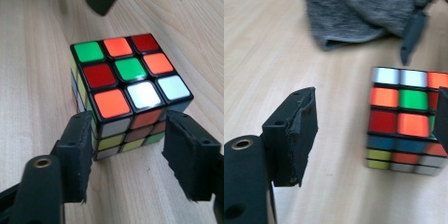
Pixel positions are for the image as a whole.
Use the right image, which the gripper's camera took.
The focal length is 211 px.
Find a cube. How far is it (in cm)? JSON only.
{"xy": [406, 118], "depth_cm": 13.2}
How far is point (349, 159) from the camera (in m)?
0.170
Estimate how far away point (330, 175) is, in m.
0.163
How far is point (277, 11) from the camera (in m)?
0.299
